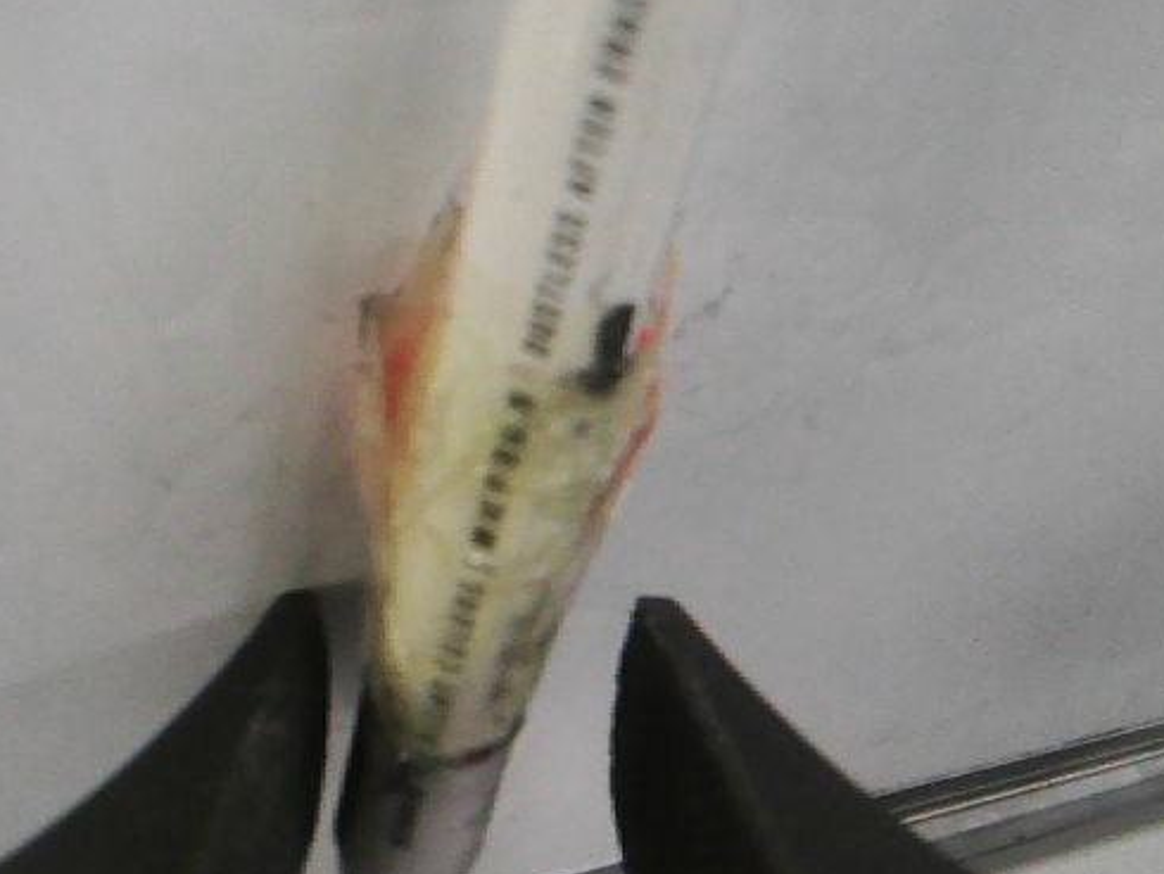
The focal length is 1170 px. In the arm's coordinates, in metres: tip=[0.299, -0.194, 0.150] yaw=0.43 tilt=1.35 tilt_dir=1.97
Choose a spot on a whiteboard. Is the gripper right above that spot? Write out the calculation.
Whiteboard: at (91, 108)
Where the gripper would land: (472, 677)
Offset right in the image: about -0.037 m
Offset up in the image: about 0.004 m
Image right, in the arm's axes = (cos(yaw), sin(yaw)) = (cos(0.43), sin(0.43)) = (0.909, 0.417)
Image up, in the arm's axes = (-sin(yaw), cos(yaw)) = (-0.417, 0.909)
Move = offset right * image right + offset up * image up = -0.037 * (0.909, 0.417) + 0.004 * (-0.417, 0.909) = (-0.035, -0.012) m
Goal = tip + move = (0.299, -0.194) + (-0.035, -0.012) = (0.264, -0.206) m
Length of the move = sqrt((-0.035)^2 + (-0.012)^2) = 0.037 m
Lined up (within 0.02 m)? 0.037 >= 0.02, so no
